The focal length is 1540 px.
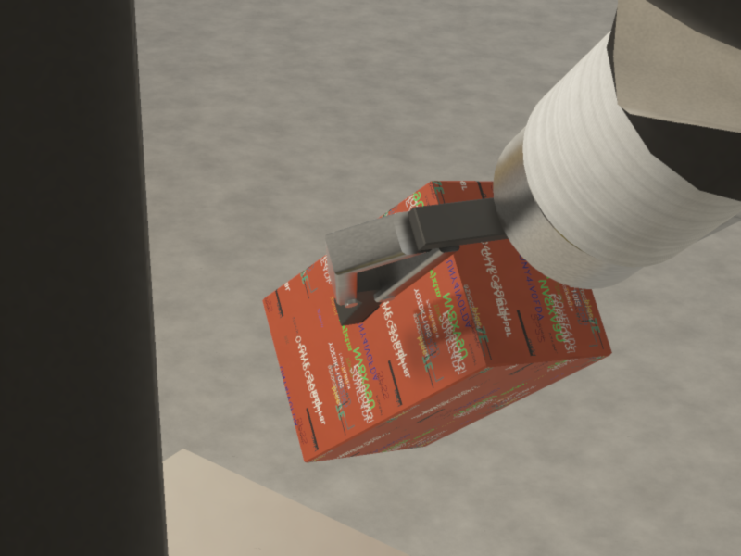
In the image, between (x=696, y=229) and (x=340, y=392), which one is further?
(x=340, y=392)

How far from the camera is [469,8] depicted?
3.524 meters

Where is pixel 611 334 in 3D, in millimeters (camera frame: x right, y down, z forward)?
(342, 81, 2189)

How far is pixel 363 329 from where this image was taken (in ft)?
2.066

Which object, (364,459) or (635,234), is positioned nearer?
(635,234)

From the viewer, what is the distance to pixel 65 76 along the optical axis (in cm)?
21.4

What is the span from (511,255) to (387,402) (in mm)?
78

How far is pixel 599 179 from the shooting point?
0.470 m

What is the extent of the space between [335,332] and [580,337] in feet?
0.340

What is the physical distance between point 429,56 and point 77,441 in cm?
301.6

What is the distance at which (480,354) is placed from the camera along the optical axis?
576mm

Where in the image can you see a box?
[428,345]

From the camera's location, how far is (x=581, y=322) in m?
0.613

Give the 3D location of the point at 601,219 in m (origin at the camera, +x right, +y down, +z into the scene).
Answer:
(0.072, -0.018, 0.481)

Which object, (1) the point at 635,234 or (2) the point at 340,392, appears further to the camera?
(2) the point at 340,392

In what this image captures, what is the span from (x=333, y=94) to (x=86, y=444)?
9.072ft

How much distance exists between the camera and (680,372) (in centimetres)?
210.6

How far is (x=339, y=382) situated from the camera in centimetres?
64.4
